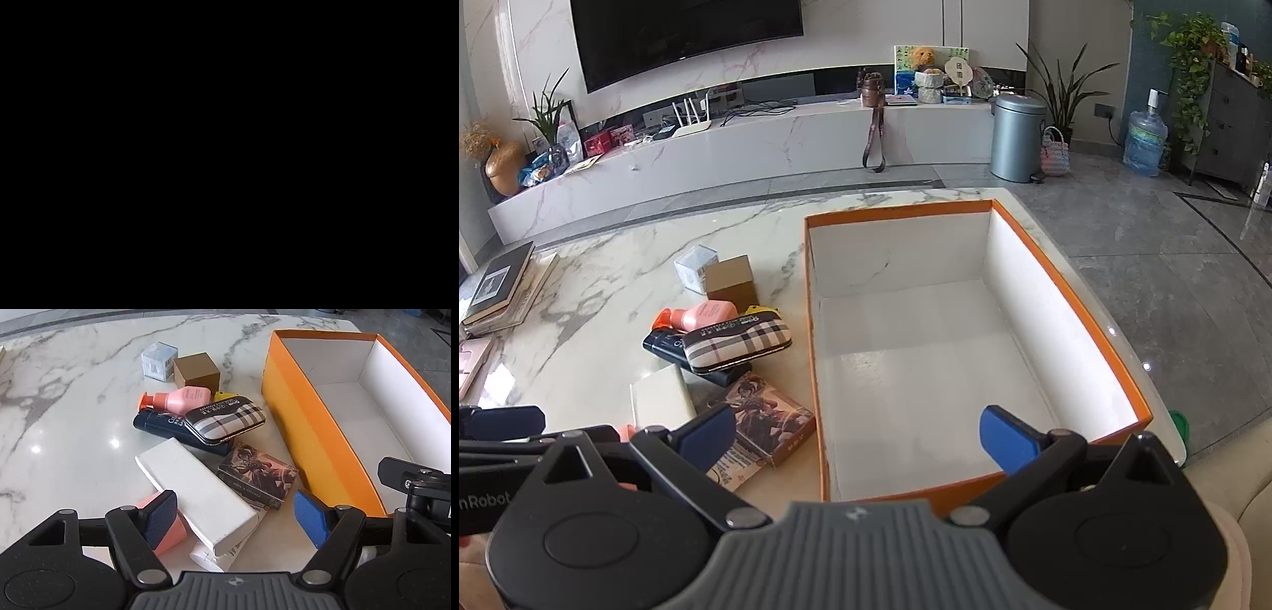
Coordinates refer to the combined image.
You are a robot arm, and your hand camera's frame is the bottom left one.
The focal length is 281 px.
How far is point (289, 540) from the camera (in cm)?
30.4
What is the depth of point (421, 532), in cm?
7.5
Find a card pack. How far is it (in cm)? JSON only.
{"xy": [256, 478], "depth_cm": 32.5}
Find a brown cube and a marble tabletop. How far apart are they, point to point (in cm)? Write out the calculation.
Brown cube: pixel (197, 370), depth ≈ 41.7 cm
Marble tabletop: pixel (58, 388), depth ≈ 42.8 cm
Difference in the image plane ≈ 26.0 cm
Depth difference = 42.8 - 41.7 = 1.1 cm
Straight-line distance = √(difference in the image plane² + depth difference²) = √(26.0² + 1.1²) = 26.0 cm
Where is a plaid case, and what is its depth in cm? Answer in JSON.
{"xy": [225, 421], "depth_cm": 34.5}
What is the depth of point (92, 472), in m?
0.334
